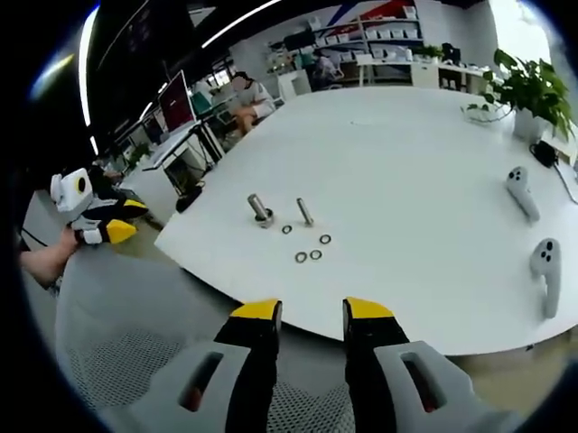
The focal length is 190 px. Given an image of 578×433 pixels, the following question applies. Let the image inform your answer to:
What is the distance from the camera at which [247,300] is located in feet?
0.878

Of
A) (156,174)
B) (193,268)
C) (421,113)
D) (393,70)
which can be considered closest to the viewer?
(193,268)

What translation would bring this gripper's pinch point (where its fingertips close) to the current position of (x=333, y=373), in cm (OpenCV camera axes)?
(2.3, 12.6, 3.6)

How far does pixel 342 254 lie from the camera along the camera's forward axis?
275 mm

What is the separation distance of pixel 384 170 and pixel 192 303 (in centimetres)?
46.6

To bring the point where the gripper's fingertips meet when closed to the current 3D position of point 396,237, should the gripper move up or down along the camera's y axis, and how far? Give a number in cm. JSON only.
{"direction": "up", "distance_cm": 2.4}

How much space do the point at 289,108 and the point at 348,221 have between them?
33.79 inches

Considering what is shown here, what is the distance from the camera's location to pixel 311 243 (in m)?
0.306

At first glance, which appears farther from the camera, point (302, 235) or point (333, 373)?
point (302, 235)

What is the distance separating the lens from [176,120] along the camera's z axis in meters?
0.665

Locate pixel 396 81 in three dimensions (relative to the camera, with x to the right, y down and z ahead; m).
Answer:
(2.049, -3.020, 3.105)

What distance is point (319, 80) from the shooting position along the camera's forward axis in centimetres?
329.5

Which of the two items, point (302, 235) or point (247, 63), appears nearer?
point (302, 235)

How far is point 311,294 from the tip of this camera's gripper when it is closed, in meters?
0.131

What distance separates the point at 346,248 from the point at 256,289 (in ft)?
0.498

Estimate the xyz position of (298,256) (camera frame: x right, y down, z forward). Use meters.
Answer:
(-0.009, 0.062, 0.296)

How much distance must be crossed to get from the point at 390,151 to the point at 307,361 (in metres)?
0.454

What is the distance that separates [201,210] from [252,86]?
2.102 metres

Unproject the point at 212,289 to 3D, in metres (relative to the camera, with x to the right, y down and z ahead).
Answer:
(-0.172, 0.136, 0.313)

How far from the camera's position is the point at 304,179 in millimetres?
424

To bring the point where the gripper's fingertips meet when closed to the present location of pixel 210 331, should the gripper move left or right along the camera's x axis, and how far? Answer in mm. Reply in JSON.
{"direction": "left", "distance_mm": 161}

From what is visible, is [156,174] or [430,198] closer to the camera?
[430,198]

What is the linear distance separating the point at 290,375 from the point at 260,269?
17.6cm

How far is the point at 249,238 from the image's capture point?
35.6cm

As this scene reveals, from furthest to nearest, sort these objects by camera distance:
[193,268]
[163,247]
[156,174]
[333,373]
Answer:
[156,174] → [163,247] → [193,268] → [333,373]

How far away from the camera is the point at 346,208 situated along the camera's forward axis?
33.3 cm

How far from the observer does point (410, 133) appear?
0.443 m
